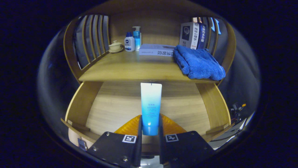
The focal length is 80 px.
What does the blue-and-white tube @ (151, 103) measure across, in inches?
1.2 inches

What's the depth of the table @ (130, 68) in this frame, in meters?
0.231 meters

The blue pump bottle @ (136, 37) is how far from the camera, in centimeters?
32.6 centimeters

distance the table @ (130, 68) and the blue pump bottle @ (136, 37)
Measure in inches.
10.2 inches

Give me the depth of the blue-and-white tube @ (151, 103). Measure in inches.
4.9 inches

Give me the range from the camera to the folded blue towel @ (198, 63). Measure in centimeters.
16.7 centimeters

